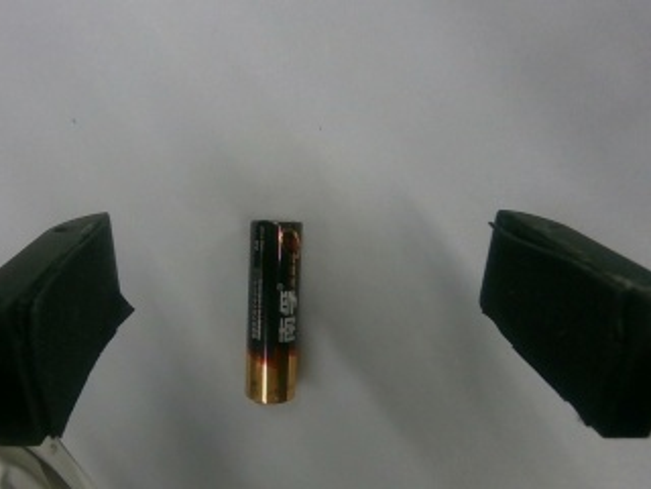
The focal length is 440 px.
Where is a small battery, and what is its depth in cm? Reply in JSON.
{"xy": [275, 237], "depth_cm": 11.5}
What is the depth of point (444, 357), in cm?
12.7
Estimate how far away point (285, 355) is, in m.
0.119
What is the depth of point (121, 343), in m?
0.138
